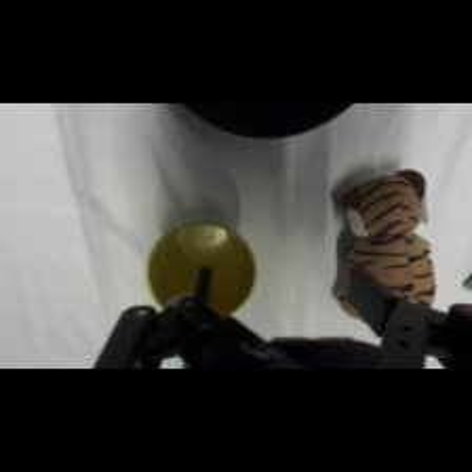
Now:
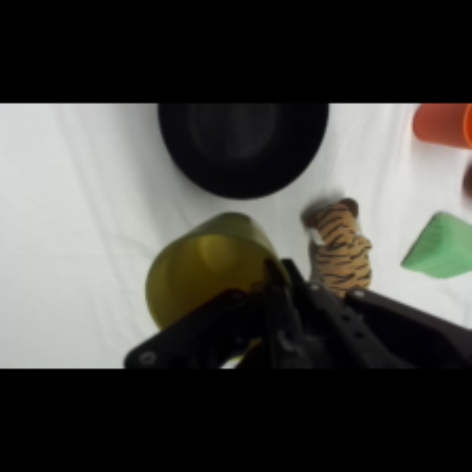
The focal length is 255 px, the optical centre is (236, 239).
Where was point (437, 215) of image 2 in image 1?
out of view
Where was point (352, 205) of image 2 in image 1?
[417, 180]
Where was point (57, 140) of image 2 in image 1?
out of view
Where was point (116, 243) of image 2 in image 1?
[61, 202]
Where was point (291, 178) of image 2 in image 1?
[331, 113]
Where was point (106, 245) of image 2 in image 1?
[46, 203]
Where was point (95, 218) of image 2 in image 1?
[32, 160]
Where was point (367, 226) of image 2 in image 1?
[426, 221]
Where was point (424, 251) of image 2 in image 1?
out of view
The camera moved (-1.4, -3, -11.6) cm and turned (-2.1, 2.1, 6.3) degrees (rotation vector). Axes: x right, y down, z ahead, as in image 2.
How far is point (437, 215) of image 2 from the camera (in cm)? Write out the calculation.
Match in image 1: out of view, so can't triangulate
Estimated depth: about 40.1 cm
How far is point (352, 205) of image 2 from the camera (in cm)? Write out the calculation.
Match in image 1: (417, 180)
Lens distortion: small
Corrected for the turn = (417, 180) rotated by (2.1, -2.1, -6.3) degrees = (397, 153)
Shift in y = 153 - 205 = -52 px
Pixels from centre = 153 - 239 = -86 px
Depth = (focal length * move down - pixels from centre * move ahead) / shift = (255 * (-3) - (-86) * (-11.6)) / (-52) = (-765 - 997.6) / (-52) = -1762.6 / (-52) = 33.9 cm
